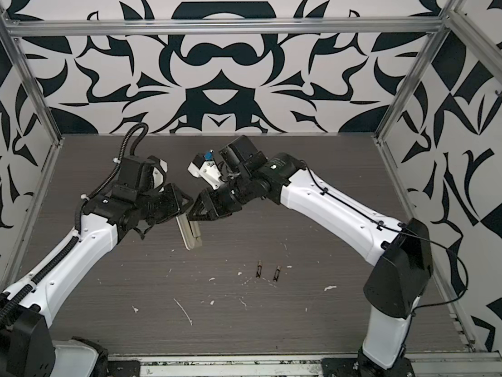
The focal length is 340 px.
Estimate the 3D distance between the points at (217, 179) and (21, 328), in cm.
44.6
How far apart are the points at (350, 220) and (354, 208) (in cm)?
2.3
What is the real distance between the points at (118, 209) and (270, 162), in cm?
27.8
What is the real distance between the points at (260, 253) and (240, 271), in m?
0.076
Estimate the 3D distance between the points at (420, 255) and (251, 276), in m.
0.477
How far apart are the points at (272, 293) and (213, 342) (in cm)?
19.3
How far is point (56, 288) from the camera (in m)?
0.454
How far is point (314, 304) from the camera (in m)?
0.862
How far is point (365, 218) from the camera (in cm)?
50.8
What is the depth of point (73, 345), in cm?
60.0
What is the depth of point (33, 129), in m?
1.139
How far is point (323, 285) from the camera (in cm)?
88.8
